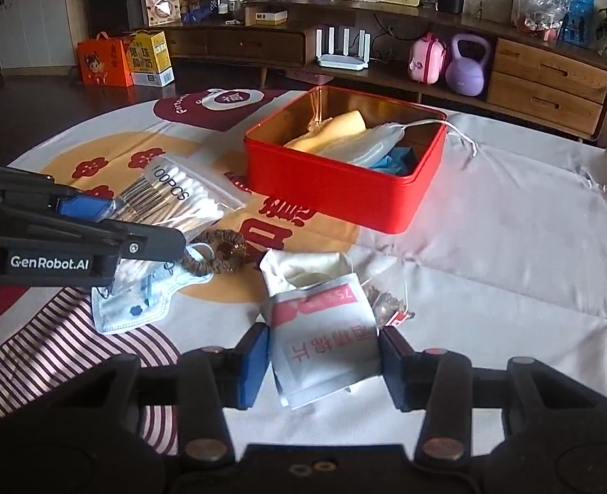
**Find the distance between the face mask near column 140, row 304 and the white wipe sachet near column 327, row 338. Roughly is fine.**
21 centimetres.

**Checking: how far is the point at column 224, row 104 from my camera right now? Roughly is fine.**
61 centimetres.

**So how far is the point at column 586, row 345 from the point at column 30, row 360? Roughly is fine.**
44 centimetres.

**How much distance separates the camera from the face mask near column 140, row 304? Roughly is fine.**
30 centimetres.

**Which of the point at column 30, row 360 and the point at column 581, row 49 is at the front, depth-wise?**
The point at column 30, row 360.

